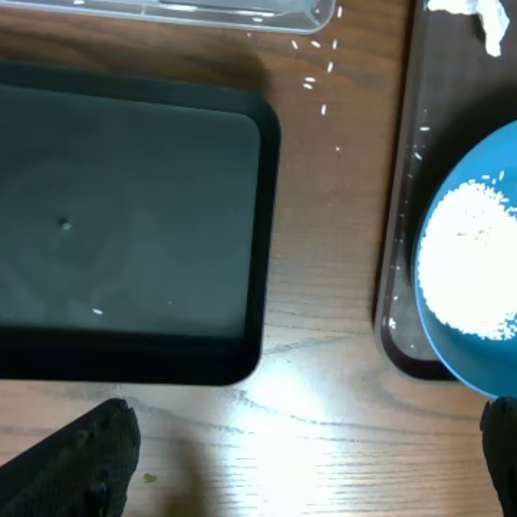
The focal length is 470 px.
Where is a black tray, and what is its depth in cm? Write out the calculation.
Position in the image: (59, 210)
Endpoints: (53, 378), (62, 71)
Span in the image = √((62 - 53)² + (378 - 71)²) = 307 px
Real span ≈ 18.7 cm
Depth = focal length × real span / span in the image = 470 × 18.7 / 307 = 28.6 cm
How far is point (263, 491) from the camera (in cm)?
36.5
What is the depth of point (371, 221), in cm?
33.6
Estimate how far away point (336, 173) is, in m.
0.33
